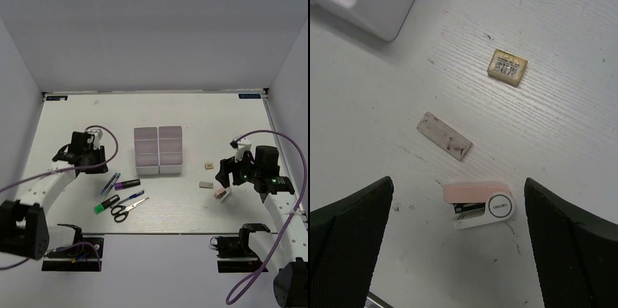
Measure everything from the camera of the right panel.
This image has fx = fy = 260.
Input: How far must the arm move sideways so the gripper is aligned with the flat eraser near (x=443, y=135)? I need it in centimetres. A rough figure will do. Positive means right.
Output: -2
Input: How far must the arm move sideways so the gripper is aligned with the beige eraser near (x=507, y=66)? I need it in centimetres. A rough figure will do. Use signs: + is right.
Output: 4
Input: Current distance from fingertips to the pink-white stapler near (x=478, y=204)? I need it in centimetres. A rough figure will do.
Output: 9
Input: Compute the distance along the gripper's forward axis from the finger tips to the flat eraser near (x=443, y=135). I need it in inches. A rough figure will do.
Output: 3
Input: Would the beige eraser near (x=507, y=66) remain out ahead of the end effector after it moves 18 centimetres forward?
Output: No.
